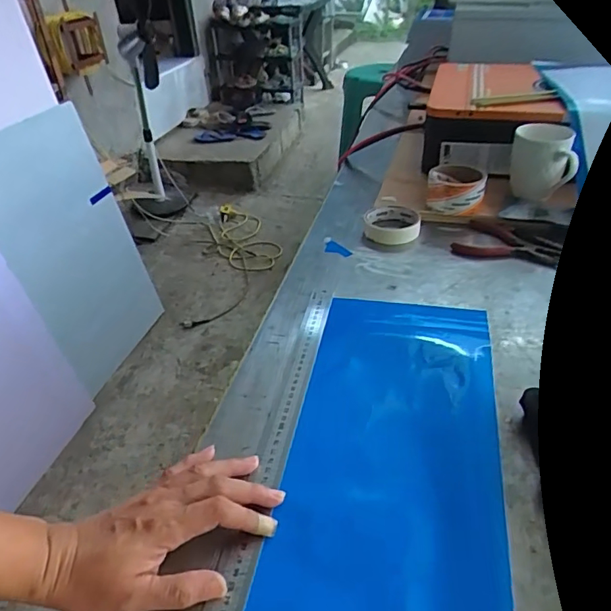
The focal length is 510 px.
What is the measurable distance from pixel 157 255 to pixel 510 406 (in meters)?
1.902

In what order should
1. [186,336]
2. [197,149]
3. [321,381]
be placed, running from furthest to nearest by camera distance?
1. [197,149]
2. [186,336]
3. [321,381]

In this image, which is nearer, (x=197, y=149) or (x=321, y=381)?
(x=321, y=381)

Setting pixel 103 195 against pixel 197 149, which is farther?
pixel 197 149

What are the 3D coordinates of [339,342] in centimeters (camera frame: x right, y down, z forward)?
(3.8, 4.1, 58.0)

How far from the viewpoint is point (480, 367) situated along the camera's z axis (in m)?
0.531

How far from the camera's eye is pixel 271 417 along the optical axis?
19.65 inches

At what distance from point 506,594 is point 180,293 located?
1.756 metres

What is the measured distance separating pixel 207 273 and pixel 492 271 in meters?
1.550

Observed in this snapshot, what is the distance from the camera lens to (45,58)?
144.5cm

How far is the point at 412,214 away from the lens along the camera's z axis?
2.557 ft

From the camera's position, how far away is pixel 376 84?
1.693 meters

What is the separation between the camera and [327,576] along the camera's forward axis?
1.216 feet

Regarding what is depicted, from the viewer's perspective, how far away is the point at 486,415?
48.0cm

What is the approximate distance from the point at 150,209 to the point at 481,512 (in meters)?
2.200

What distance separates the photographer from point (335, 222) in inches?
32.39

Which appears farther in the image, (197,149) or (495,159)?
(197,149)

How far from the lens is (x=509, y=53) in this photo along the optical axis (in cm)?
121.0

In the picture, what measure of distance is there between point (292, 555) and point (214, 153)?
2.480 metres

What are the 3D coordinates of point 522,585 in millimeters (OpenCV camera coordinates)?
(153, 198, 361)

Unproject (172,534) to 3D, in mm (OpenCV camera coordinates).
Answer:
(-97, 167, 371)

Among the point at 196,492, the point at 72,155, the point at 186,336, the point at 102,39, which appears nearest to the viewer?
the point at 196,492

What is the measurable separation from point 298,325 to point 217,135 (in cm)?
244.8
